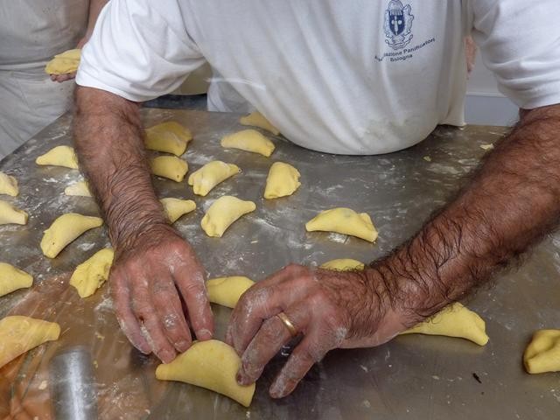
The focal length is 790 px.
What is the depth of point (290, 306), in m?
0.62
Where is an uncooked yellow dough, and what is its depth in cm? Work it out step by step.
Pixel: (209, 370)
Edge pixels: (159, 365), (254, 384)
Size in the image = sqrt((254 - 159)^2 + (384 - 365)^2) = 97 px
Real size ≈ 8.0 cm
Depth = focal length * real size / size in the image = 790 * 8.0 / 97 = 65.2 cm
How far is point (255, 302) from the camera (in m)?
0.62
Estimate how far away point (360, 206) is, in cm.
85.0
